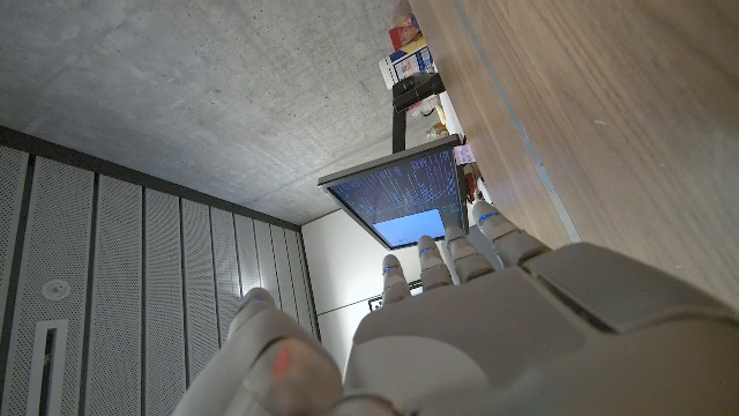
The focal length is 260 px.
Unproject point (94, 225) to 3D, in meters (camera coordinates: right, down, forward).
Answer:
(-1.285, 0.022, 1.189)

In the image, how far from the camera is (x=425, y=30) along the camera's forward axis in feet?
1.92

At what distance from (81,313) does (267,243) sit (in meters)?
1.22

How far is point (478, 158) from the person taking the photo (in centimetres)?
49.8

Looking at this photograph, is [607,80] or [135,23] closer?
[607,80]

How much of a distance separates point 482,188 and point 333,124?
3.489 ft

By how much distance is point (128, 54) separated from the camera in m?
0.93

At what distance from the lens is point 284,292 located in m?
2.21

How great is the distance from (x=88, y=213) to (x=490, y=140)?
1.69 metres

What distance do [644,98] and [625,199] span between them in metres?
0.06

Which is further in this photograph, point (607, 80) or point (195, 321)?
point (195, 321)

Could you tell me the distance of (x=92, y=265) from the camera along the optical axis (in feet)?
3.73

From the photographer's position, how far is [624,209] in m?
0.16

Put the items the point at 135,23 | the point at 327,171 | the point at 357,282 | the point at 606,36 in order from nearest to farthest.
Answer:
the point at 606,36, the point at 135,23, the point at 327,171, the point at 357,282

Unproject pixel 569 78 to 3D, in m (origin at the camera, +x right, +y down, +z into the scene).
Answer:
(0.130, -0.086, 0.168)

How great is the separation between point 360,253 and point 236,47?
1812mm

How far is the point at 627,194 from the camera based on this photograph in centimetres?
15.3

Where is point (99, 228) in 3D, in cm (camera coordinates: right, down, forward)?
(-127.5, 3.2, 120.5)

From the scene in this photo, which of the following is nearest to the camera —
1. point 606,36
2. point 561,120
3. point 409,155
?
point 606,36

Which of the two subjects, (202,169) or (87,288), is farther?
(202,169)

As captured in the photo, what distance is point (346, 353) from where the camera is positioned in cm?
232.5

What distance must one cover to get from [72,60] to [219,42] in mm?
489

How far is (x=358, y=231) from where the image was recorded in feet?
8.41
